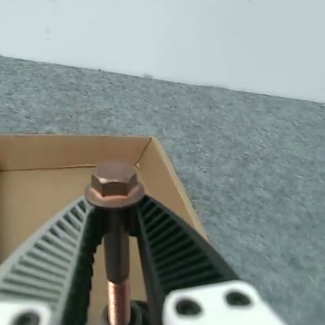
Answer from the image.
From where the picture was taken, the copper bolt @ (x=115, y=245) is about 12 cm away.
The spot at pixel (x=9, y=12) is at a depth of 33 cm.
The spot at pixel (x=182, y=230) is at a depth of 10 cm.
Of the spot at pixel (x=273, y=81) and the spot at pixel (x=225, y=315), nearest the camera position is the spot at pixel (x=225, y=315).
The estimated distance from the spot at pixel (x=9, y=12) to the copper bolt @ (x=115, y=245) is 33 cm.
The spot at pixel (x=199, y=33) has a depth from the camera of 43 cm.
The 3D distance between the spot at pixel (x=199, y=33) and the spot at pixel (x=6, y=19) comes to 24 cm.
